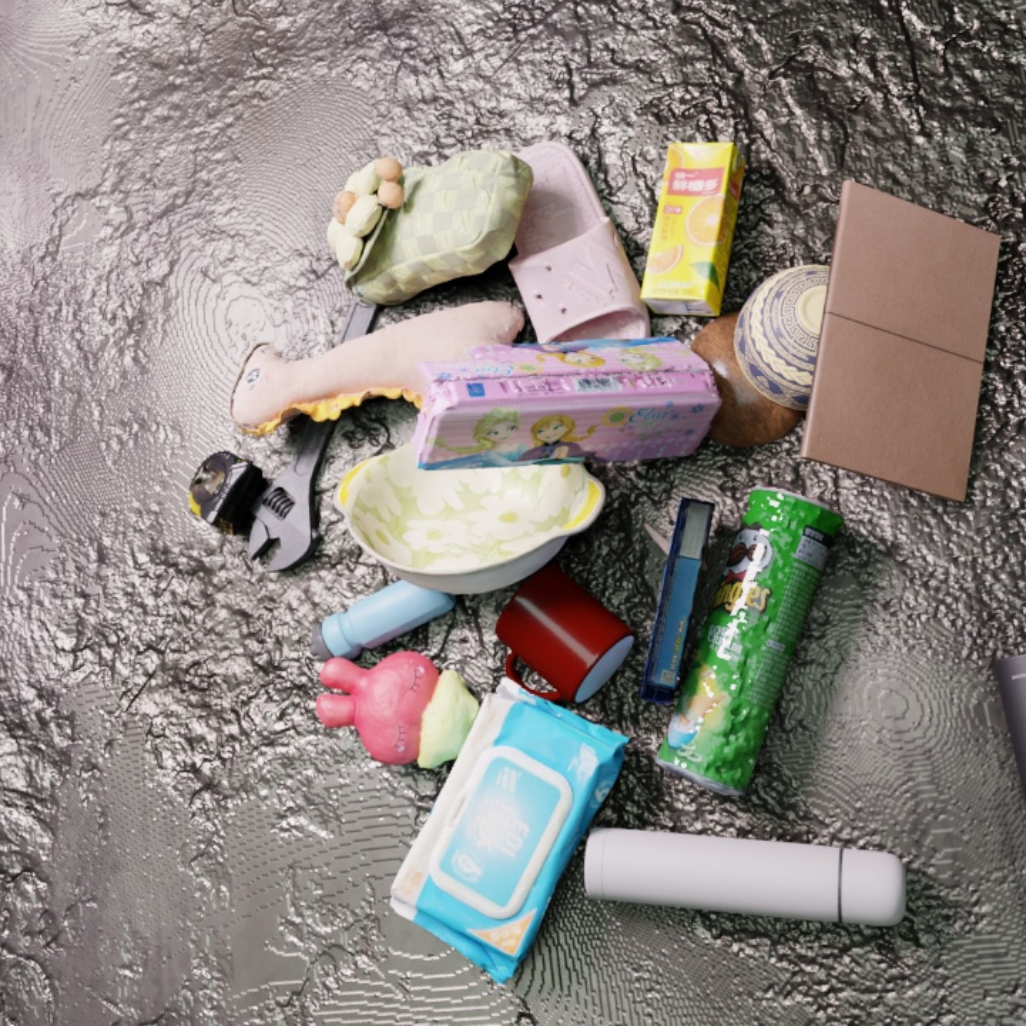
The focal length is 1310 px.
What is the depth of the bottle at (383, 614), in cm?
107.9
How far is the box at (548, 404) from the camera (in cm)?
99.8
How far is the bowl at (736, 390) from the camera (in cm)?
103.1
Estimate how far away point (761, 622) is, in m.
0.93
